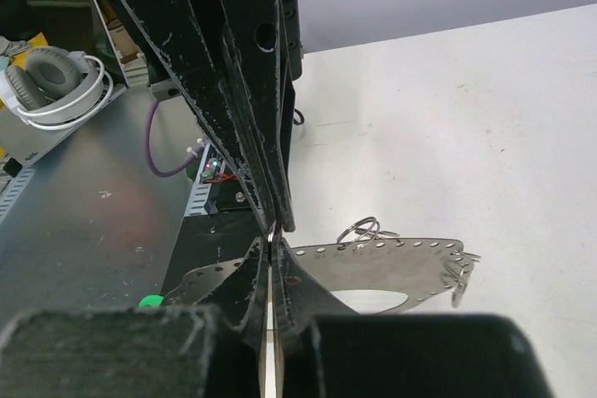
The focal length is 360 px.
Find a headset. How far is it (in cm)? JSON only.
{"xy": [50, 91], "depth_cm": 72.0}
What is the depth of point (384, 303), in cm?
34.5
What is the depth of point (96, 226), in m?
0.510
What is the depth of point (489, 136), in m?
0.439
